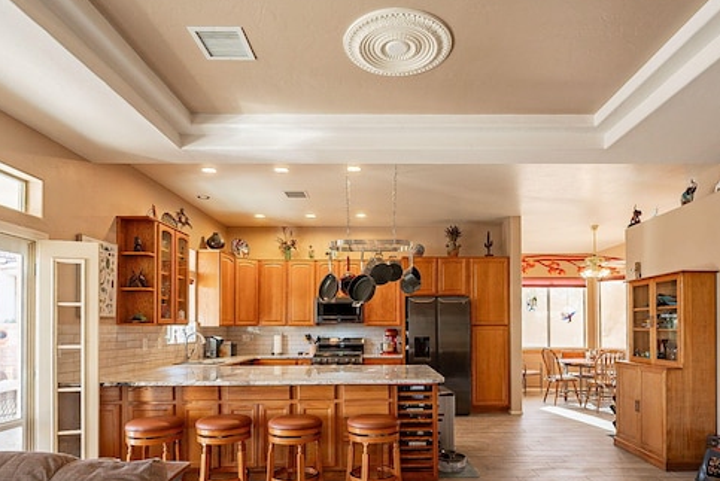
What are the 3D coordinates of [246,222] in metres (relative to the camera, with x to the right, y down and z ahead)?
(-1.69, -0.27, 8.85)

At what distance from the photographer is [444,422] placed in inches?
210

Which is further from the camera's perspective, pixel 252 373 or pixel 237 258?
pixel 237 258

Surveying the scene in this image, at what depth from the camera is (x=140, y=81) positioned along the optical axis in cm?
354

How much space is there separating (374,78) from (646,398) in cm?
399

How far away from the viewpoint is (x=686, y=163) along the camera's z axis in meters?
4.54

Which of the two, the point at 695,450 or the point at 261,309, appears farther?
the point at 261,309

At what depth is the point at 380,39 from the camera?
3.05m

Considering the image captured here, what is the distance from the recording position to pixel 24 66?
3.03m

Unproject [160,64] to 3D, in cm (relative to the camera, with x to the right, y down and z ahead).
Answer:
(-117, -103, 350)

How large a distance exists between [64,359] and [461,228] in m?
6.16

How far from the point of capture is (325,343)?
8671 millimetres

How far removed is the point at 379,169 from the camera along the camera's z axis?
5.48 meters

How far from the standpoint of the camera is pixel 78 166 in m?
4.71

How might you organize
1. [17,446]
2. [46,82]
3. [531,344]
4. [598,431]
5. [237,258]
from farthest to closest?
[531,344]
[237,258]
[598,431]
[17,446]
[46,82]

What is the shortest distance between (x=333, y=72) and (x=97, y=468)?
249 centimetres

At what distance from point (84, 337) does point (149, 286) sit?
121 centimetres

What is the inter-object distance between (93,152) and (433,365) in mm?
5237

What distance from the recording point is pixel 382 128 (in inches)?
170

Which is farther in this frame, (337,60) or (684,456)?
(684,456)

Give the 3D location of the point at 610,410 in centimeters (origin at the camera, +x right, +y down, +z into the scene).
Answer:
(371, 252, 833)

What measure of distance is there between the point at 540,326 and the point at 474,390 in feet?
11.7

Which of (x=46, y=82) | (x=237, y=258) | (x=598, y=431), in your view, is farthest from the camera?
(x=237, y=258)
